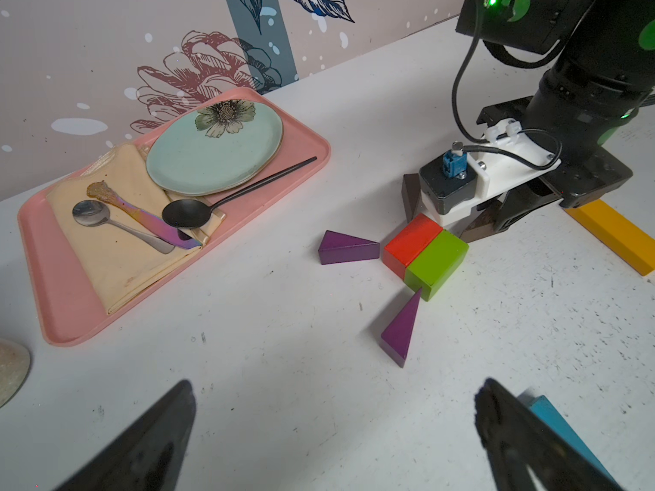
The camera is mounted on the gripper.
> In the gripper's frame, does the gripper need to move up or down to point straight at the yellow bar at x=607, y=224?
Down.
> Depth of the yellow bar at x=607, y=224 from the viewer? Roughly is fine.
298 millimeters.
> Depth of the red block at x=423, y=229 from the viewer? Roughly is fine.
299 millimeters.
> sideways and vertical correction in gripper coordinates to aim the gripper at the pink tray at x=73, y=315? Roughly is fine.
278 millimeters left, 132 millimeters down.
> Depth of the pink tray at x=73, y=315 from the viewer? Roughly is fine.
310 millimeters.
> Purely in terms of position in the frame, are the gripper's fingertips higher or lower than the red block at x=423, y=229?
Lower.
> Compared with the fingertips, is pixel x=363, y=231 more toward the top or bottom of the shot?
Top.
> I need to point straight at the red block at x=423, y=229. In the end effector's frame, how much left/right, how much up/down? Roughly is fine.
92 millimeters right, 49 millimeters down.
